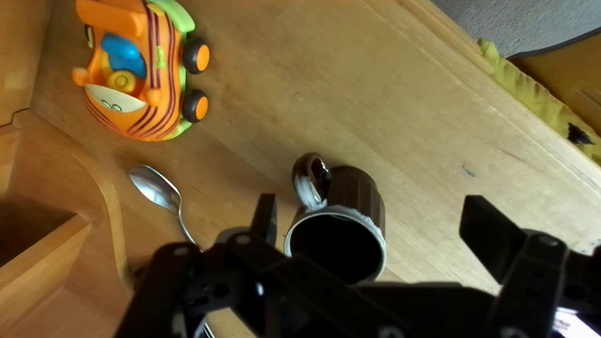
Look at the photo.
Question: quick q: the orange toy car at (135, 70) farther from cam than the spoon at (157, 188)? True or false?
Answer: false

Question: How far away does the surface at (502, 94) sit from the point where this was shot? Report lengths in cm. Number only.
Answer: 26.4

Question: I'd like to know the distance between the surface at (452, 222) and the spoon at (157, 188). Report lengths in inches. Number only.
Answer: 11.5

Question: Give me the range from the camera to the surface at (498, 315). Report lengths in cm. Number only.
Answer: 7.4

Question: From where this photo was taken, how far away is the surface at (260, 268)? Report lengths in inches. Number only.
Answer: 3.8

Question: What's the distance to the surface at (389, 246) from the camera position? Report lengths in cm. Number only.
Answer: 34.2

